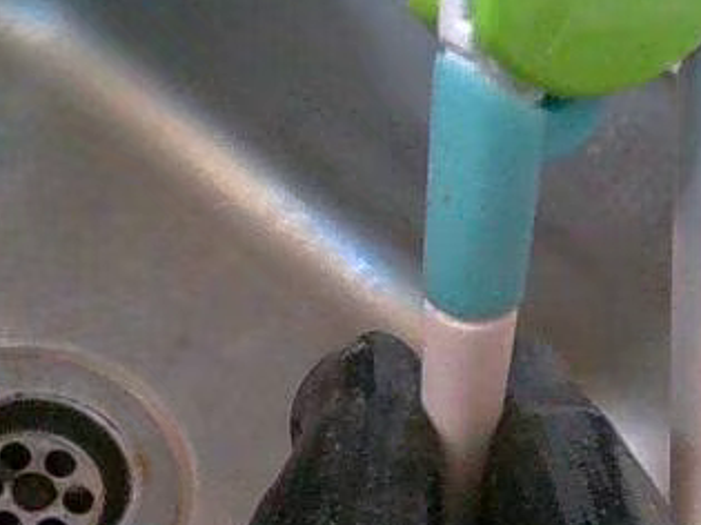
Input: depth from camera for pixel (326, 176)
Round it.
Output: 34 cm
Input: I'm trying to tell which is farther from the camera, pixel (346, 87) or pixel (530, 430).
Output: pixel (346, 87)
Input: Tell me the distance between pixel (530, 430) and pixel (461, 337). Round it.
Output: 1 cm
